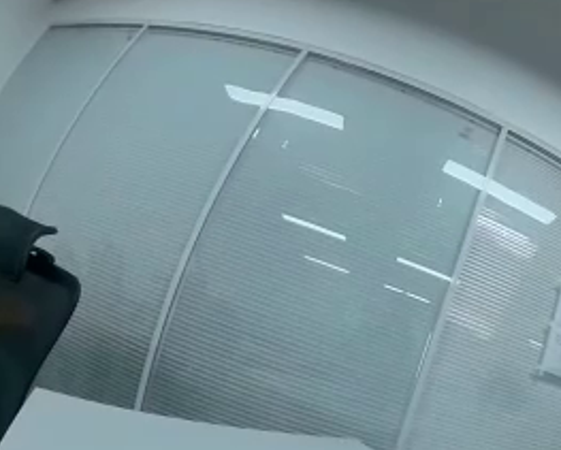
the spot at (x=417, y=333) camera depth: 114 cm.
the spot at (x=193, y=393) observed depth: 126 cm.
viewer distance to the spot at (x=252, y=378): 122 cm.
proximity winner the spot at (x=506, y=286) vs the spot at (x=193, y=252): The spot at (x=506, y=286).
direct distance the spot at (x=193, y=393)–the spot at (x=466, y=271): 123 cm.
